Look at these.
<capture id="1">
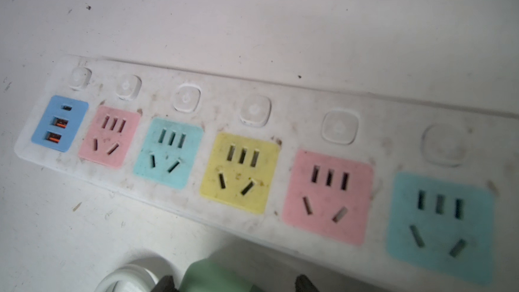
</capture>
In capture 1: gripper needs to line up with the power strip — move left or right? right
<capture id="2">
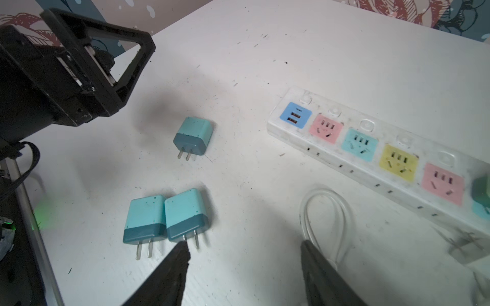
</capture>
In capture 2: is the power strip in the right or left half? right
